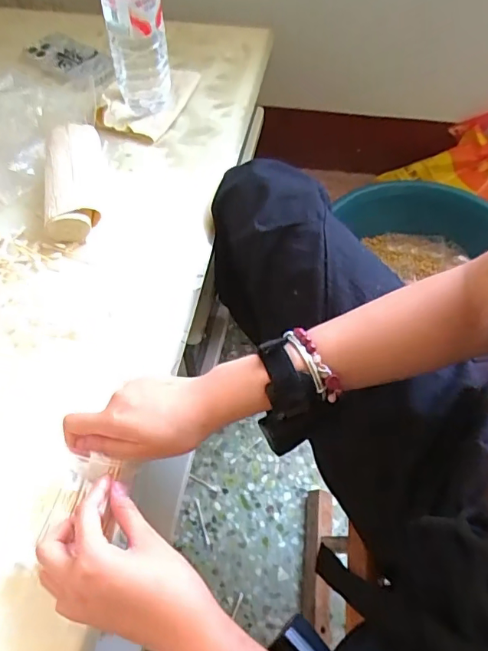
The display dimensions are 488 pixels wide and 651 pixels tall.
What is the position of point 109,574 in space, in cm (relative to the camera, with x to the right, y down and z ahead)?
(-8.3, 15.3, 29.5)

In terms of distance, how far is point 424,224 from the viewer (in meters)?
0.936

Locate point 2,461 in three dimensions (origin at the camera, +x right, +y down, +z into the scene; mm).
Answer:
(-205, 115, 398)

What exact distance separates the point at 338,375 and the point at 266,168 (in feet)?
0.872

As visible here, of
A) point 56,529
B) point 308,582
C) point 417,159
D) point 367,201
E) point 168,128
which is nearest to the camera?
point 56,529

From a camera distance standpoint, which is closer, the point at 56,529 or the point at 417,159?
the point at 56,529

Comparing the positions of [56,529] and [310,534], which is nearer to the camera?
[56,529]

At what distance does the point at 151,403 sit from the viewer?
0.366 metres

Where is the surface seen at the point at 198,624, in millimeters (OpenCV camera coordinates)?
(-27, 176, 288)

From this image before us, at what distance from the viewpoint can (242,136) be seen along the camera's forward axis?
0.592 metres

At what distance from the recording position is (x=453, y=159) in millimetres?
962

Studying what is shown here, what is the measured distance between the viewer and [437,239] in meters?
0.952

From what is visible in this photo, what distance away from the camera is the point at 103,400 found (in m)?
0.431

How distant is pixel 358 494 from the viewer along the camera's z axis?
1.497ft

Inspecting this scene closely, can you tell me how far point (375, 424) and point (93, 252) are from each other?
1.114ft

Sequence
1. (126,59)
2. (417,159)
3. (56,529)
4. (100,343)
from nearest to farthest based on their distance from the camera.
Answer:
1. (56,529)
2. (100,343)
3. (126,59)
4. (417,159)

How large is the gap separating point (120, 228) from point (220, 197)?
0.117 meters

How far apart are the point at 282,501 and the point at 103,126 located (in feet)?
1.998

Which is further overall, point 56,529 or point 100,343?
point 100,343

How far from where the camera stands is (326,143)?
3.179 feet

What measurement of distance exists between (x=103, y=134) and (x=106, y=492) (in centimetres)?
44.3

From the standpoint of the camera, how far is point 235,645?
28.5 centimetres

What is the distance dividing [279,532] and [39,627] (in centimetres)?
46.9
